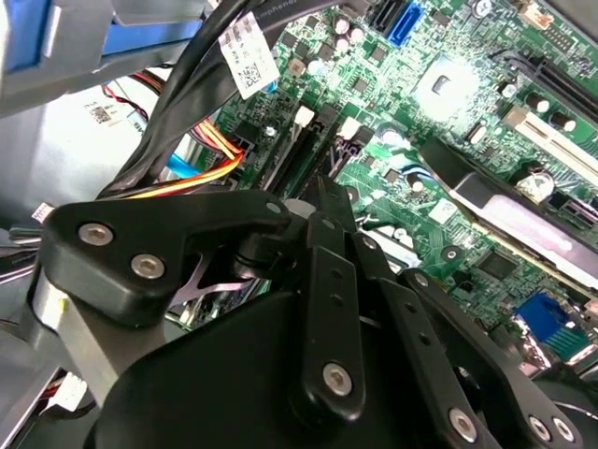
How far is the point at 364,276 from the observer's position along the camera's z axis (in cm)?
10.9

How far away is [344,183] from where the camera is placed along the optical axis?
0.202 meters

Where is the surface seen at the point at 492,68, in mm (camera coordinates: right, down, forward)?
(91, -71, 171)

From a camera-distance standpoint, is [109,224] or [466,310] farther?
[466,310]

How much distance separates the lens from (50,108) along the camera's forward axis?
204 millimetres

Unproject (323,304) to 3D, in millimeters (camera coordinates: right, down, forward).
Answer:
(6, 18, 81)

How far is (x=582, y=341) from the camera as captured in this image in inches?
8.49

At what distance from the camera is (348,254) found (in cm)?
12.3

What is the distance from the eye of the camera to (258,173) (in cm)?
19.7

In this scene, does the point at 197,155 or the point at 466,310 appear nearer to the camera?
the point at 197,155

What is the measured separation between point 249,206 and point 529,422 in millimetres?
88

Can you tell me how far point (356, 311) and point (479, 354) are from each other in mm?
43

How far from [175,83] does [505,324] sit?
24.9 cm

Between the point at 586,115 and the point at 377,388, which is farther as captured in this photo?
the point at 586,115

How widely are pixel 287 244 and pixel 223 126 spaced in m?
0.098

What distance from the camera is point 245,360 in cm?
6.9

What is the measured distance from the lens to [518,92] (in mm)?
175

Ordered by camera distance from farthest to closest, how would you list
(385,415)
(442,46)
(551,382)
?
(551,382) > (442,46) > (385,415)

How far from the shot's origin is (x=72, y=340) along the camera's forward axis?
0.073 meters

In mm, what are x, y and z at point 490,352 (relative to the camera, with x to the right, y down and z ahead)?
(54, 36, 102)

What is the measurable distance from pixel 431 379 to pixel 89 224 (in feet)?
0.255

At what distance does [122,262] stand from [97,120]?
0.096m

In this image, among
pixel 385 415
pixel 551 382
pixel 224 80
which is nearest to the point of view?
pixel 385 415
